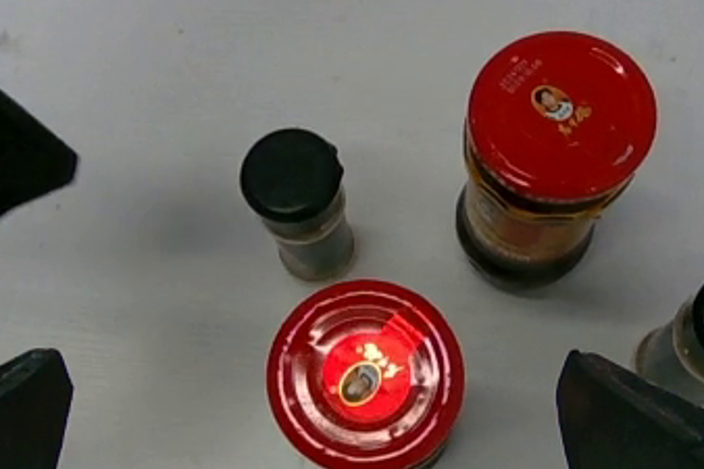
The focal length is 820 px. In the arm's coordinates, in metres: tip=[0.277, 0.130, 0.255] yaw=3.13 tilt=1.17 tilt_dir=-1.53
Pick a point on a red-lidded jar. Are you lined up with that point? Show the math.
Red-lidded jar: at (367, 355)
Spot straight below the gripper: (361, 434)
Error right in the image ≈ 0.003 m
Error up in the image ≈ 0.026 m
Image right, in the arm's axes = (cos(yaw), sin(yaw)) = (cos(3.13), sin(3.13)) = (-1.000, 0.012)
Image up, in the arm's axes = (-sin(yaw), cos(yaw)) = (-0.012, -1.000)
Move = error right * image right + error up * image up = 0.003 * (-1.000, 0.012) + 0.026 * (-0.012, -1.000) = (-0.003, -0.026) m
Target = tip + move = (0.277, 0.130) + (-0.003, -0.026) = (0.274, 0.104) m
Distance to move = sqrt((-0.003)^2 + (-0.026)^2) = 0.026 m
Lined up (within 0.02 m)? 0.026 >= 0.02, so no
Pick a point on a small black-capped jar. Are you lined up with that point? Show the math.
Small black-capped jar: at (288, 171)
Spot straight below the gripper: (361, 434)
Error right in the image ≈ -0.029 m
Error up in the image ≈ 0.106 m
Image right, in the arm's axes = (cos(yaw), sin(yaw)) = (cos(3.13), sin(3.13)) = (-1.000, 0.012)
Image up, in the arm's axes = (-sin(yaw), cos(yaw)) = (-0.012, -1.000)
Move = error right * image right + error up * image up = -0.029 * (-1.000, 0.012) + 0.106 * (-0.012, -1.000) = (0.028, -0.106) m
Target = tip + move = (0.277, 0.130) + (0.028, -0.106) = (0.305, 0.024) m
Distance to move = sqrt(0.028^2 + (-0.106)^2) = 0.110 m
Lined up (within 0.02 m)? 0.110 >= 0.02, so no
